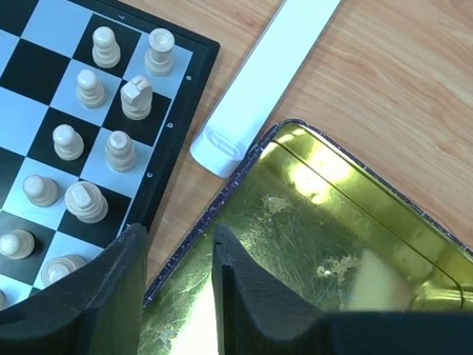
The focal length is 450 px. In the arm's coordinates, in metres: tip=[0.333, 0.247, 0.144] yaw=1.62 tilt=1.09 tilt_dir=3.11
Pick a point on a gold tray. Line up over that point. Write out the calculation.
Gold tray: at (344, 239)
Going straight down, the gripper lands at: (157, 256)
Offset right in the picture: about 0.116 m
Offset up in the picture: about 0.011 m
Picture right, in the arm's axes = (cos(yaw), sin(yaw)) = (cos(1.62), sin(1.62)) = (-0.049, 0.999)
Picture up, in the arm's axes = (-sin(yaw), cos(yaw)) = (-0.999, -0.049)
Move = offset right * picture right + offset up * picture up = 0.116 * (-0.049, 0.999) + 0.011 * (-0.999, -0.049) = (-0.017, 0.115) m
New position = tip + move = (0.333, 0.247) + (-0.017, 0.115) = (0.316, 0.362) m
Length of the move = sqrt((-0.017)^2 + 0.115^2) = 0.116 m
Lined up before the move (within 0.02 m)? 0.116 >= 0.02, so no
